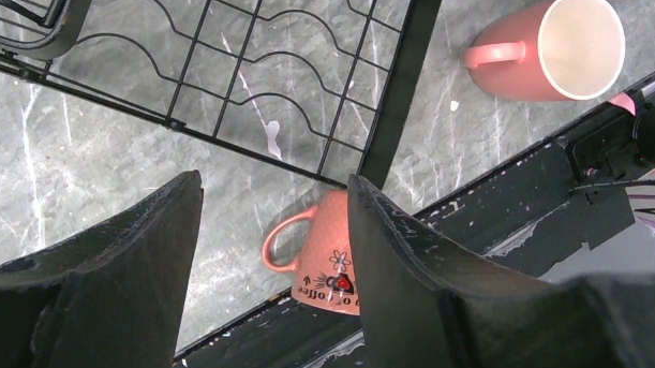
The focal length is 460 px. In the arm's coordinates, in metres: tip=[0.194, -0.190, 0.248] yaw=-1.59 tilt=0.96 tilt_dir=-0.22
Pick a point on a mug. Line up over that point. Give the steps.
Mug: at (569, 38)
Where the gripper would land: (204, 163)
Error right in the picture ≈ 0.286 m
Error up in the picture ≈ 0.107 m
Picture right, in the arm's axes = (cos(yaw), sin(yaw)) = (cos(-1.59), sin(-1.59)) = (-0.019, -1.000)
Picture up, in the arm's axes = (-sin(yaw), cos(yaw)) = (1.000, -0.019)
Move = error right · picture right + error up · picture up = 0.286 · (-0.019, -1.000) + 0.107 · (1.000, -0.019) = (0.102, -0.288) m
New position = tip + move = (0.194, -0.190) + (0.102, -0.288) = (0.296, -0.478) m
Length of the move = √(0.102² + (-0.288)²) = 0.306 m
Already lined up (within 0.02 m)? 0.306 ≥ 0.02, so no
